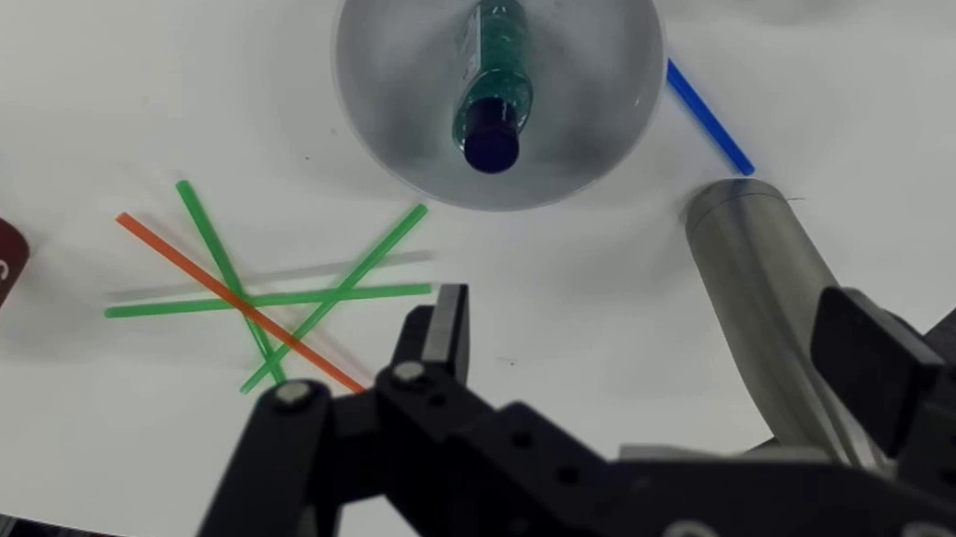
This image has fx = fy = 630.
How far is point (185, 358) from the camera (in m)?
0.530
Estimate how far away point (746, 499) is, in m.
0.081
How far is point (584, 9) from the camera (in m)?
0.338
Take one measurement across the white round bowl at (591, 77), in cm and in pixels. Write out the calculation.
True size: about 15.3 cm
Edge pixels: (333, 61), (665, 61)
Size in the image = 665 - 333 = 332 px
